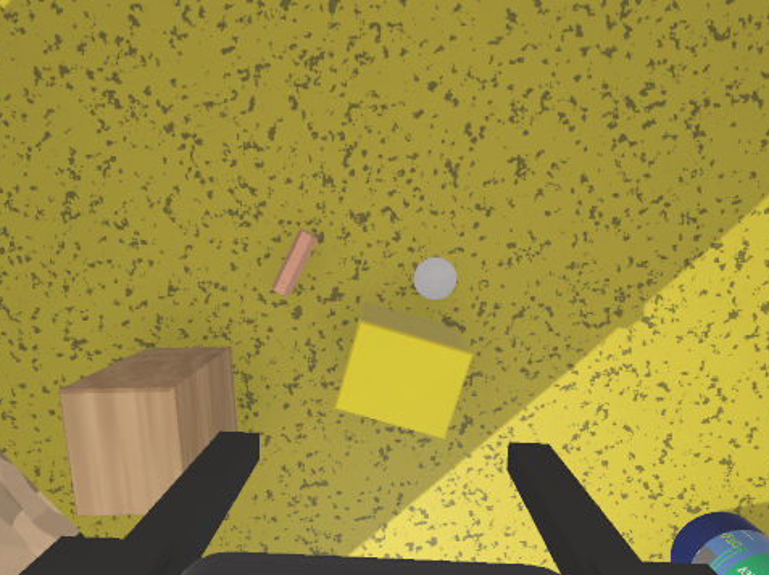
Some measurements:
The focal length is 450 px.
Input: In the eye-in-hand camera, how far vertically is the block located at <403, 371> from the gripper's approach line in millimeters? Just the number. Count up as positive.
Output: +21
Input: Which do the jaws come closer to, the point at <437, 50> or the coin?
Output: coin
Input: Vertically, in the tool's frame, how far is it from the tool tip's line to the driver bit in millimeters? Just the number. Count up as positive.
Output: +62
